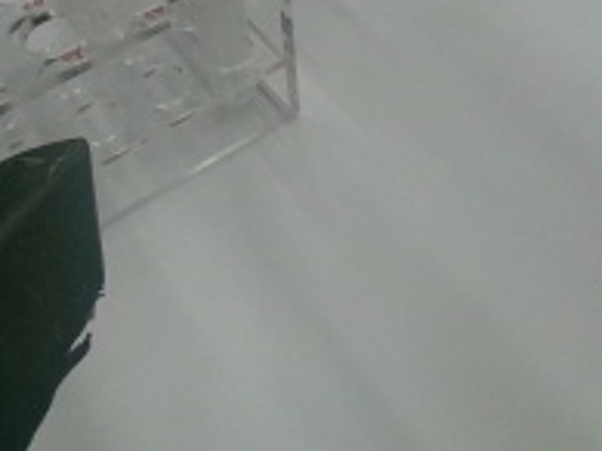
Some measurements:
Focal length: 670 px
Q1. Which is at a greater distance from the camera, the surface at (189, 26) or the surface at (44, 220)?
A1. That's the surface at (189, 26).

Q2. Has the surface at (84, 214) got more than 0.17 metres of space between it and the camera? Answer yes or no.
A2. No.

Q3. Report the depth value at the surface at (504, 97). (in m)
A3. Around 0.240 metres.

